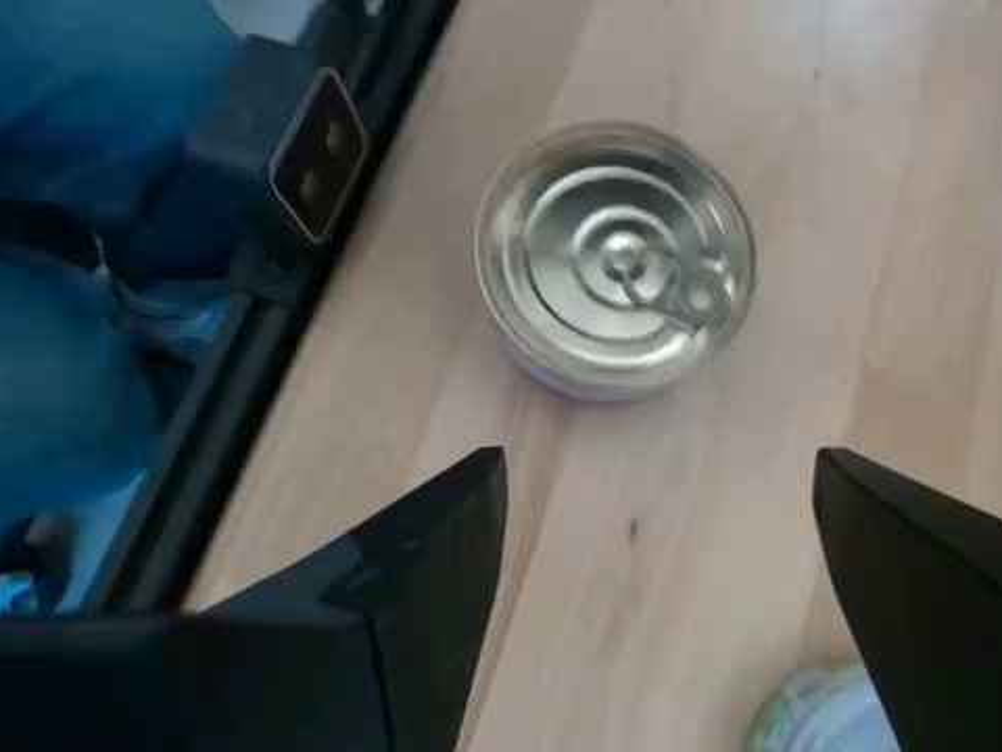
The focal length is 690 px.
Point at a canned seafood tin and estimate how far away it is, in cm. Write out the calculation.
Pixel: (612, 226)
Opposite edges: (538, 145), (689, 371)
Size in pixels = √((689 − 538)² + (371 − 145)²) = 272 px
True size ≈ 8.3 cm
Depth = focal length × true size ÷ size in pixels = 690 × 8.3 ÷ 272 = 21.1 cm
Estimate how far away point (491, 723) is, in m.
0.209
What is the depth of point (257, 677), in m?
0.043
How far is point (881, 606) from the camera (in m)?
0.088
